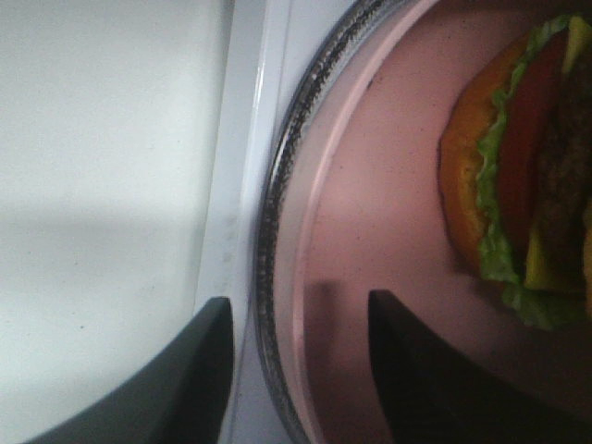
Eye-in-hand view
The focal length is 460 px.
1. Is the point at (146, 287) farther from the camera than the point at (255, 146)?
Yes
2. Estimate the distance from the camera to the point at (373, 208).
16.6 centimeters
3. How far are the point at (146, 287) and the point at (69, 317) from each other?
2.9 centimeters
